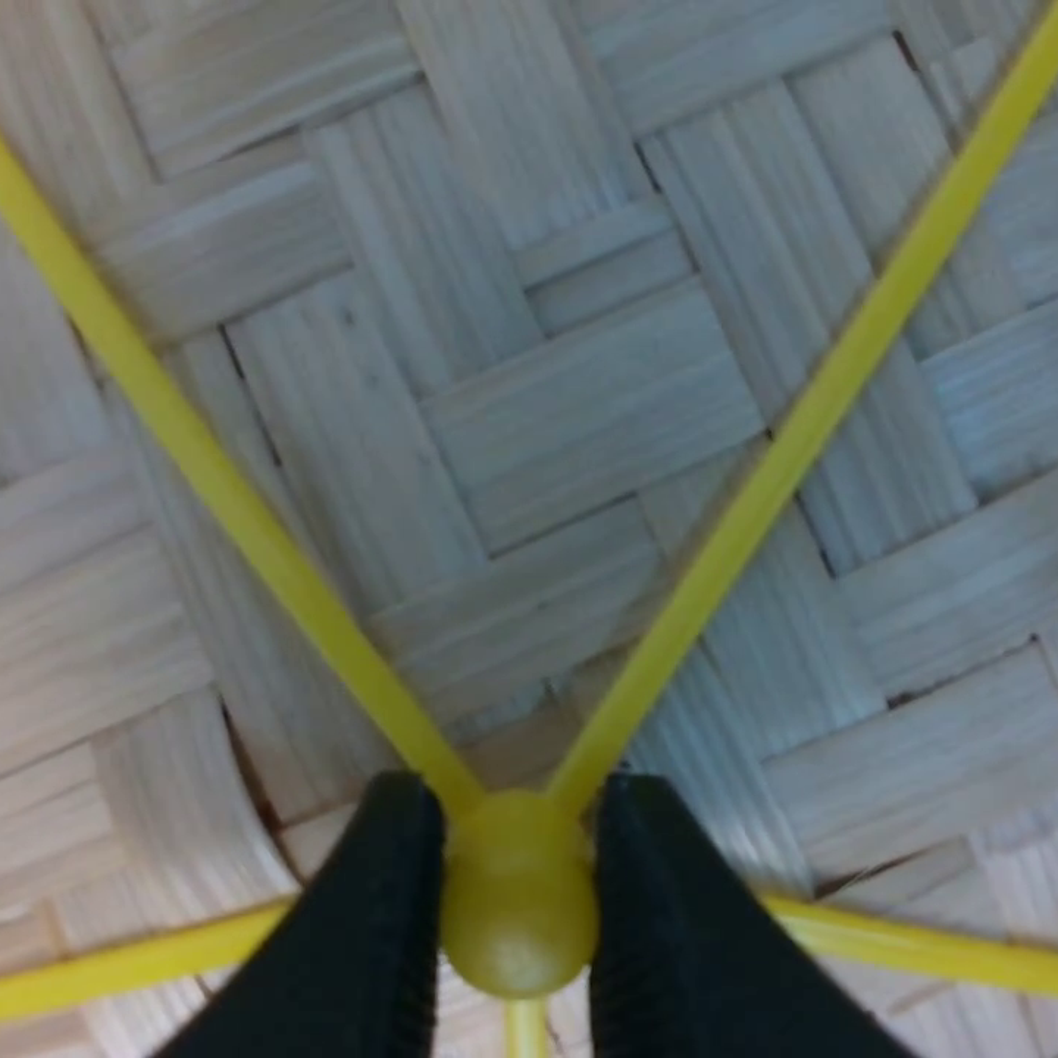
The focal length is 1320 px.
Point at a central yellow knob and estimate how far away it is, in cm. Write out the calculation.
Position in the image: (516, 894)
Edge pixels: (519, 791), (519, 998)
Apparent span = 998 - 791 = 207 px
Physical span ≈ 1.8 cm
Distance from the camera = focal length × physical span / apparent span = 1320 × 1.8 / 207 = 11.5 cm
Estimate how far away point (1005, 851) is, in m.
0.128
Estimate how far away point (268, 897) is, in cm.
12.5
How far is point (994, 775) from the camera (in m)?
0.127
